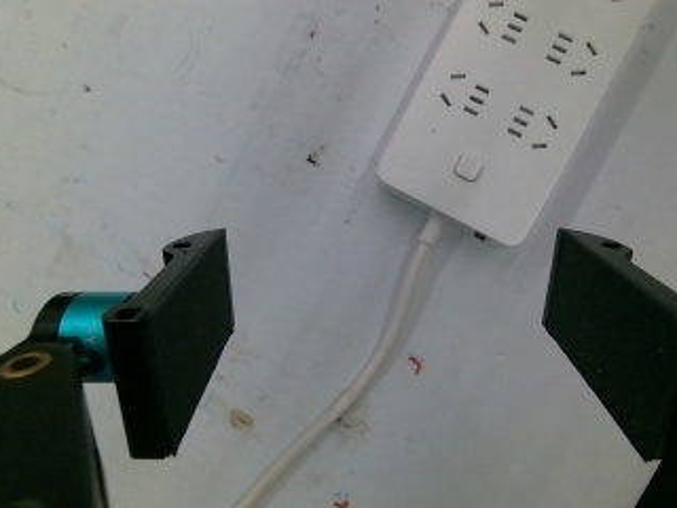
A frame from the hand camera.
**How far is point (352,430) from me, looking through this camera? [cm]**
27.1 centimeters

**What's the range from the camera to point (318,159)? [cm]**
27.5 centimeters

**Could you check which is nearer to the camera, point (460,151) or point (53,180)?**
Point (460,151)

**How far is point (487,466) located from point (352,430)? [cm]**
8.0 centimeters

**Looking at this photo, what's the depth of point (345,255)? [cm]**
27.3 centimeters

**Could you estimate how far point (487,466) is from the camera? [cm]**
26.1 centimeters

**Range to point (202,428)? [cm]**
28.3 centimeters

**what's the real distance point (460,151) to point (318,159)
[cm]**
8.4 centimeters

